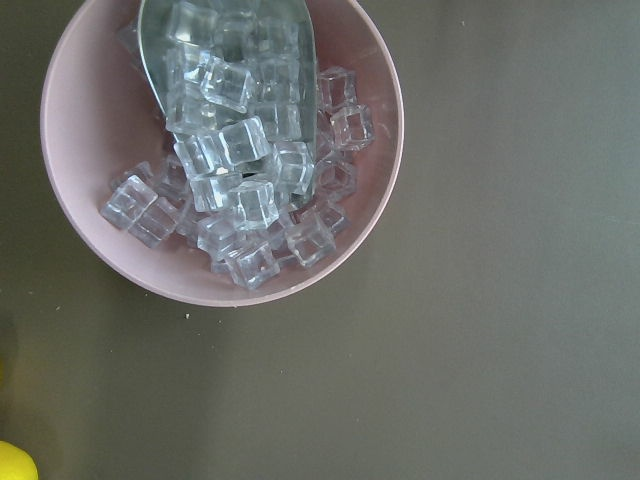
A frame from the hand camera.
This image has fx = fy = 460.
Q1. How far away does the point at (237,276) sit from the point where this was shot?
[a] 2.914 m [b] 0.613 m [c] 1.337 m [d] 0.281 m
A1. d

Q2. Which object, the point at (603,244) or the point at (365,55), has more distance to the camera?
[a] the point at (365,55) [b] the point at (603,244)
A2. b

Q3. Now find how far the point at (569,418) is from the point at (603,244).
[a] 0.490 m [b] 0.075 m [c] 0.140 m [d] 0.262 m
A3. c

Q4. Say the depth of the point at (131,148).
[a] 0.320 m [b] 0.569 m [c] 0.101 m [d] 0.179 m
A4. a

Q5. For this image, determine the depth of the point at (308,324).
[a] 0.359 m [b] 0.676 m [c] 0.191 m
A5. a

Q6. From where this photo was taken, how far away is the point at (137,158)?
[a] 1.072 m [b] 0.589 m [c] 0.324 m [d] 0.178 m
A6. c

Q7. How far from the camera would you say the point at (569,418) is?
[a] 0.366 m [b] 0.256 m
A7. a

